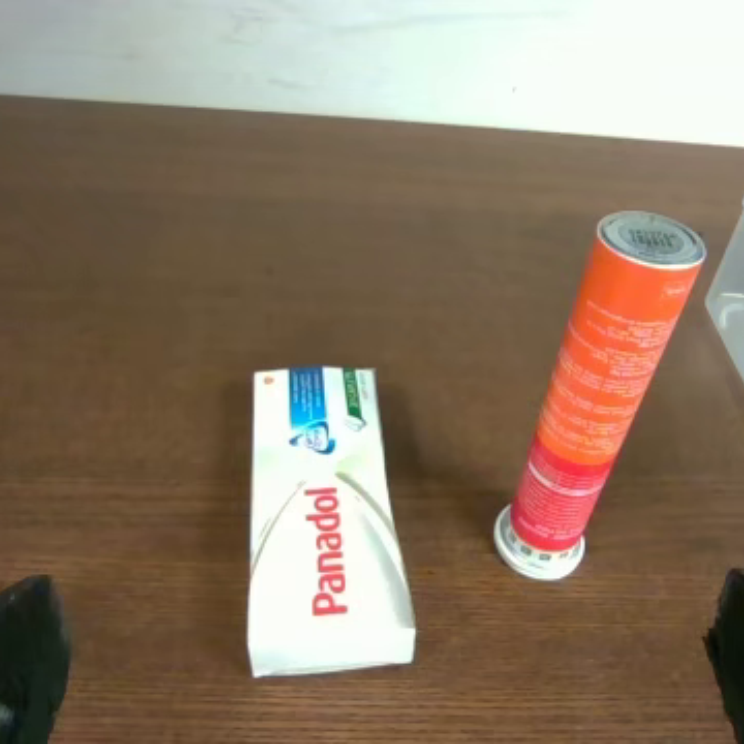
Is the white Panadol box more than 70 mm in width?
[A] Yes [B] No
[B]
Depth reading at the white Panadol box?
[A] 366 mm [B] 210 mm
[B]
